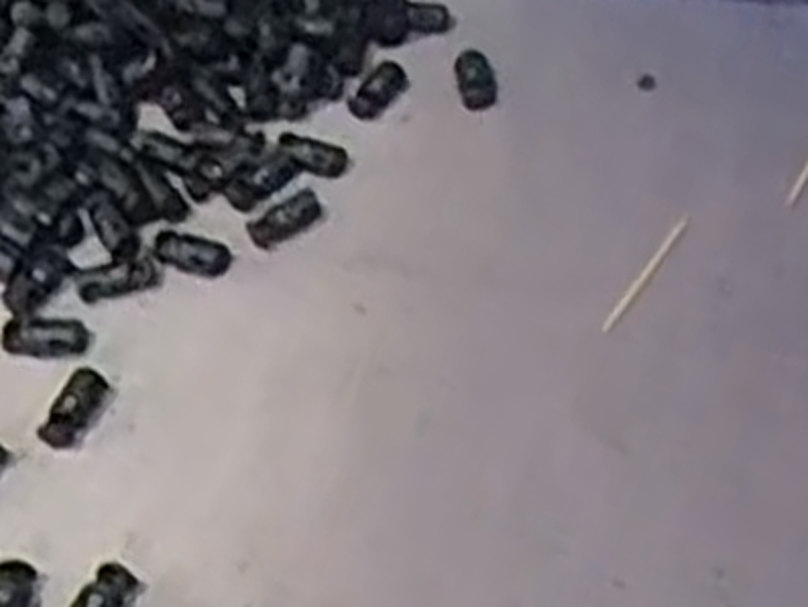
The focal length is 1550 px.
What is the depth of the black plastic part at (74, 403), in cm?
51.1
